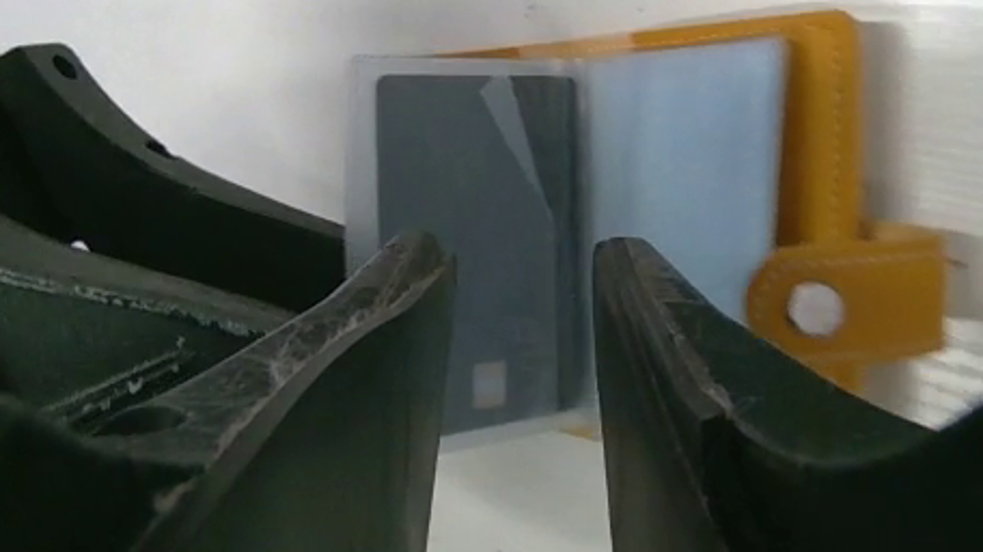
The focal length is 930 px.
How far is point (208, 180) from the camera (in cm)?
22.9
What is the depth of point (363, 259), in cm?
20.7
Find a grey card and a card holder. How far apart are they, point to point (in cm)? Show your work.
Grey card: pixel (475, 132), depth ≈ 21.9 cm
Card holder: pixel (848, 287), depth ≈ 16.6 cm
Offset in the image plane ≈ 7.5 cm
Depth offset = 21.9 − 16.6 = 5.3 cm
Straight-line distance = √(offset in the image plane² + depth offset²) = √(7.5² + 5.3²) = 9.2 cm
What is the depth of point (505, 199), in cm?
22.3
